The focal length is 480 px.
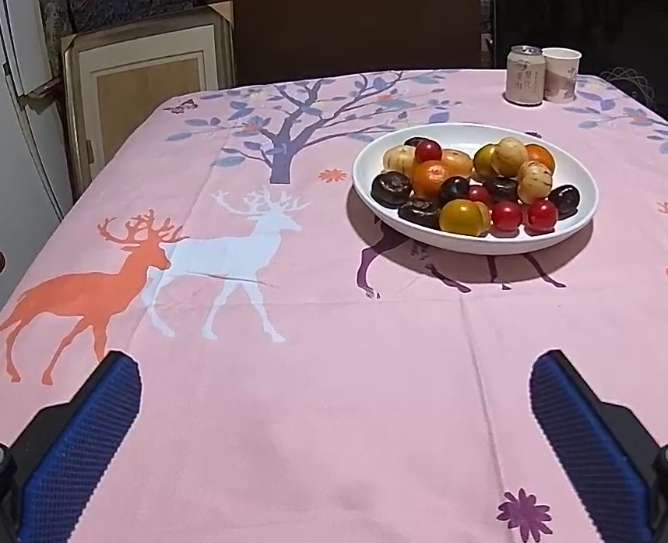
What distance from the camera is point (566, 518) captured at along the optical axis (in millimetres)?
219

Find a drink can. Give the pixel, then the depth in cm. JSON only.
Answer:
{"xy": [523, 74], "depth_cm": 66.6}

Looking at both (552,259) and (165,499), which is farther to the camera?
(552,259)

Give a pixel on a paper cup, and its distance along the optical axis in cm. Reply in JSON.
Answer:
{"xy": [561, 74], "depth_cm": 66.8}

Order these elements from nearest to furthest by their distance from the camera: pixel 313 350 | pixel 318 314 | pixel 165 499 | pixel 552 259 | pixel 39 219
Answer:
pixel 165 499, pixel 313 350, pixel 318 314, pixel 552 259, pixel 39 219

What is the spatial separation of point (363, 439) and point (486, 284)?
175 mm

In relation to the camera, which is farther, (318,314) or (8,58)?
(8,58)

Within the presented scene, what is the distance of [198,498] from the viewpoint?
247 millimetres

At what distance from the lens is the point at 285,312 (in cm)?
37.4

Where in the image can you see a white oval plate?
[576, 222]

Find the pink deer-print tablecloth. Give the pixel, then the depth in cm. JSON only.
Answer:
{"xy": [341, 451], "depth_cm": 27.3}

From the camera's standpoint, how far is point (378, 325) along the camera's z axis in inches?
14.09

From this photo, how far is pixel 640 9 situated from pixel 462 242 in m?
1.488

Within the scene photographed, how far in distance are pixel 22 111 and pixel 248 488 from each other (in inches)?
62.65

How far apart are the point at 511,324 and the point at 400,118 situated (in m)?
0.423

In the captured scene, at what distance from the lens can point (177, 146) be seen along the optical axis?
0.626m

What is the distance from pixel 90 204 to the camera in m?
0.515

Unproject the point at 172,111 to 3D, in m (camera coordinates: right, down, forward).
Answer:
(-0.280, -0.272, 0.760)

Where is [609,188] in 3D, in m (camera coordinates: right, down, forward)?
(0.321, -0.090, 0.485)

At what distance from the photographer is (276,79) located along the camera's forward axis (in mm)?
1476

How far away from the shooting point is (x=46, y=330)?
344 millimetres
